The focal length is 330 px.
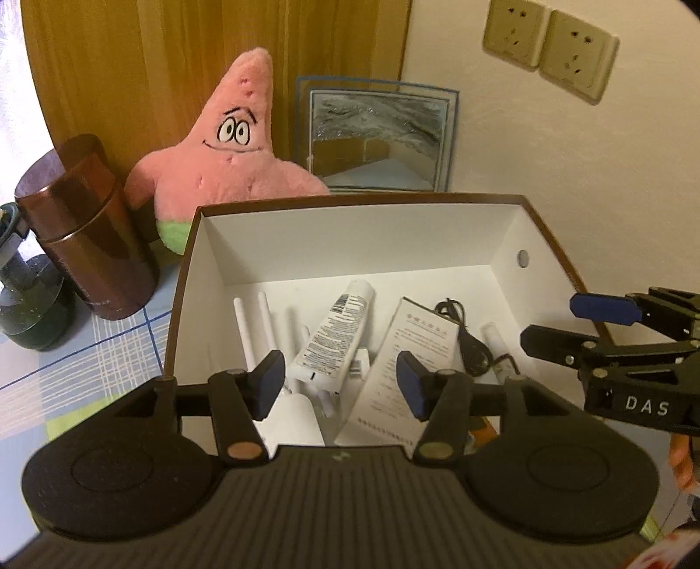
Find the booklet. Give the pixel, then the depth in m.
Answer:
(426, 339), 0.260 m

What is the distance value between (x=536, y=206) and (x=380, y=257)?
224 mm

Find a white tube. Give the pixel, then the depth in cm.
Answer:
[335,337], 28.0 cm

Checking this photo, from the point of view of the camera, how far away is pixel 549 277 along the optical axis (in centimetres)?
28.7

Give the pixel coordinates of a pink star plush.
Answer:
[228,166]

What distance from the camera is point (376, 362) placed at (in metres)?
0.23

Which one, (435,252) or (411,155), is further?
(411,155)

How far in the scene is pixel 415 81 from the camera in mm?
440

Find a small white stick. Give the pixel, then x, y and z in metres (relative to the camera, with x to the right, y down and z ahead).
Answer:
[495,346], at (0.164, 0.071, 0.316)

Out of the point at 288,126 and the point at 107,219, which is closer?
the point at 107,219

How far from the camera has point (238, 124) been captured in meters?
0.31

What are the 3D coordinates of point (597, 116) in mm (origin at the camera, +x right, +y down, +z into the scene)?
(279, -177, 239)

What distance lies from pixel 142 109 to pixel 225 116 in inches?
4.00

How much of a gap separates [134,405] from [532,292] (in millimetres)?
363

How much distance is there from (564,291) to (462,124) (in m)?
0.28

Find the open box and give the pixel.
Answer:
(547, 228)

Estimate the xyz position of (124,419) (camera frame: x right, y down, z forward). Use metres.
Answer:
(-0.053, 0.034, 0.061)

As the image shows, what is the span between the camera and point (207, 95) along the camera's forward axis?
1.030 ft

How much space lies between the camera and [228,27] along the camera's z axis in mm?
267

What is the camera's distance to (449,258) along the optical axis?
37.9 cm

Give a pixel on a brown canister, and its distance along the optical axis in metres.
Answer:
[88,232], 0.238 metres

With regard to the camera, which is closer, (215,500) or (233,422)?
(215,500)

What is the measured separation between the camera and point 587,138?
0.863ft
